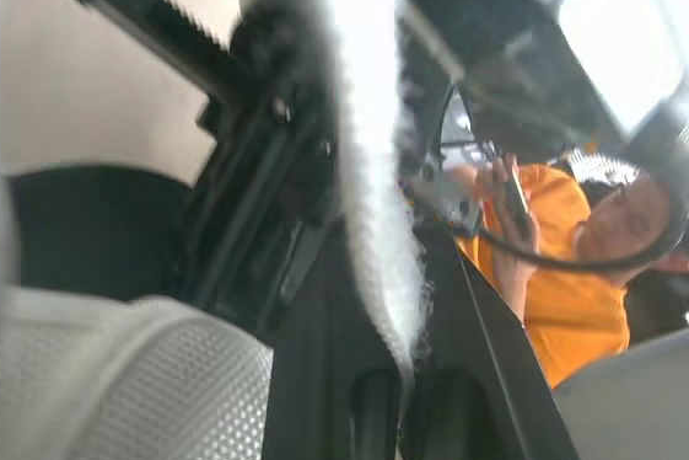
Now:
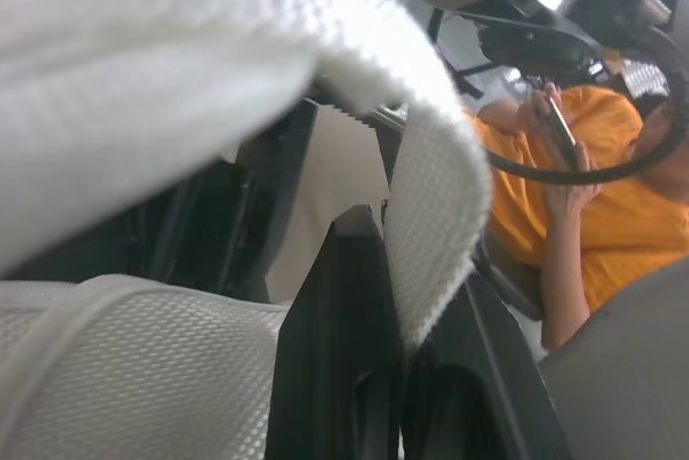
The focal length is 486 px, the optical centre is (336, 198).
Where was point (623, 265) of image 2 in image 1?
[561, 339]
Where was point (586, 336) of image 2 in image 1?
hidden
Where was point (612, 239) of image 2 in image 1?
[553, 313]
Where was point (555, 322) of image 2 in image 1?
hidden
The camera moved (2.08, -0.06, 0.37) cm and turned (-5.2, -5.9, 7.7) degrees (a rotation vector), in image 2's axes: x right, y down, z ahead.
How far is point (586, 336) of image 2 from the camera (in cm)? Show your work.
In image 1: hidden, so can't triangulate
Depth by eye ≈ 25.4 cm
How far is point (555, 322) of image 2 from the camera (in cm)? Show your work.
In image 1: hidden, so can't triangulate
Depth by eye ≈ 85.5 cm
